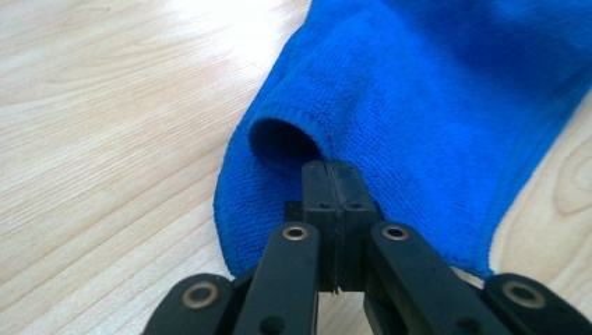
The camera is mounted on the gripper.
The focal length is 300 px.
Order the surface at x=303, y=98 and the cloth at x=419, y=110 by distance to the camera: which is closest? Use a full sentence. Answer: Comparing how far the surface at x=303, y=98 and the cloth at x=419, y=110 are from the camera, the nearer is the surface at x=303, y=98.
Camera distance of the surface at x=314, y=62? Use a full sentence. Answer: The distance between the lens and the surface at x=314, y=62 is 11.9 centimeters.
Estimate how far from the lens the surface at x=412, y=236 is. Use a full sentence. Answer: The photo places the surface at x=412, y=236 at a depth of 6.9 centimeters.
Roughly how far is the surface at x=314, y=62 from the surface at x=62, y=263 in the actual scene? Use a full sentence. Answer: The vector from the surface at x=314, y=62 to the surface at x=62, y=263 has a length of 12.8 centimeters.
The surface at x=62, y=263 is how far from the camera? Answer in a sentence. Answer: The distance between the camera and the surface at x=62, y=263 comes out to 12.0 centimeters.
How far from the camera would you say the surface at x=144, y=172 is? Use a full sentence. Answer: In this image, the depth of the surface at x=144, y=172 is roughly 14.2 centimeters.
